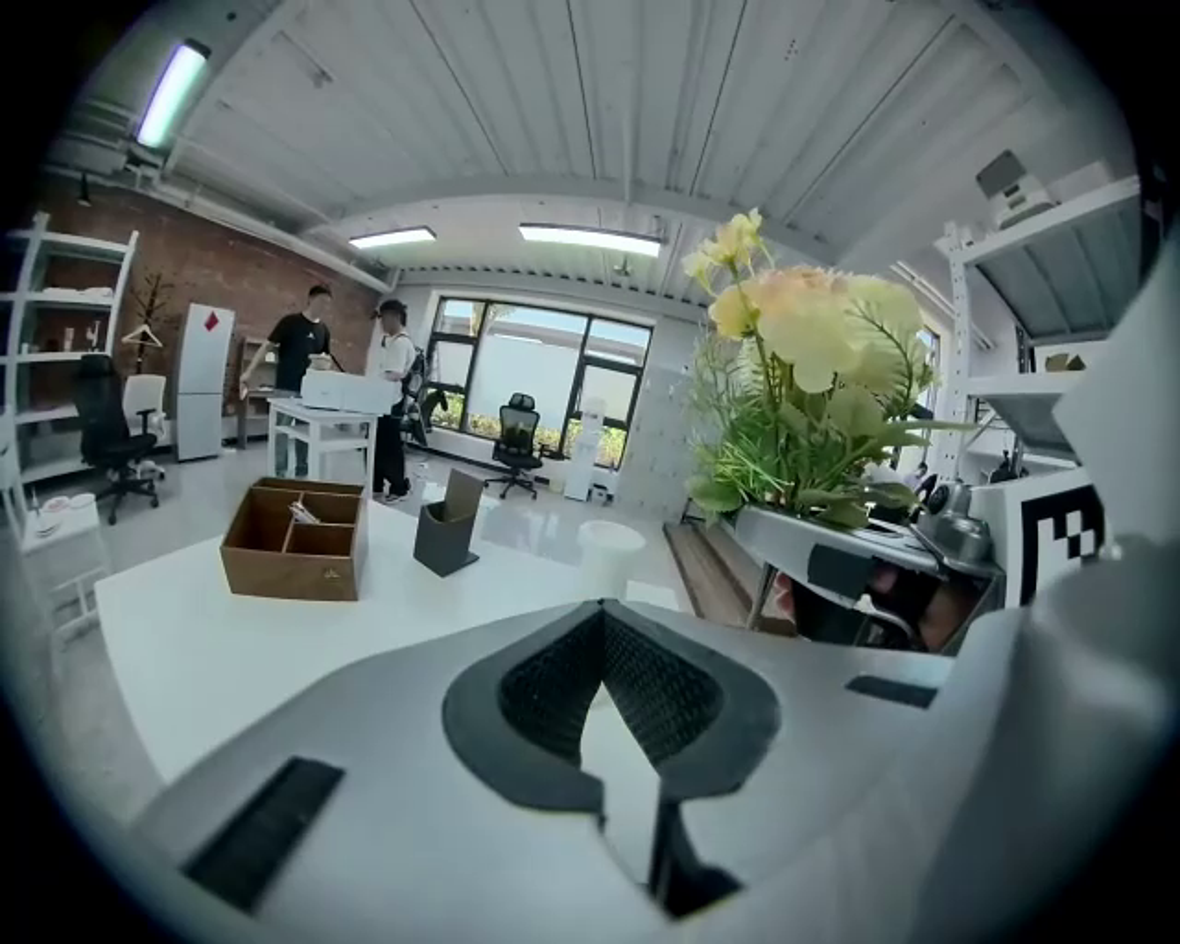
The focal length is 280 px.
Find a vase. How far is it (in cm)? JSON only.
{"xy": [607, 550], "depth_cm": 23.9}
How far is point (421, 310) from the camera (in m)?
3.552
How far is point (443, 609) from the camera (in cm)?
33.7
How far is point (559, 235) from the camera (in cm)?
187.2
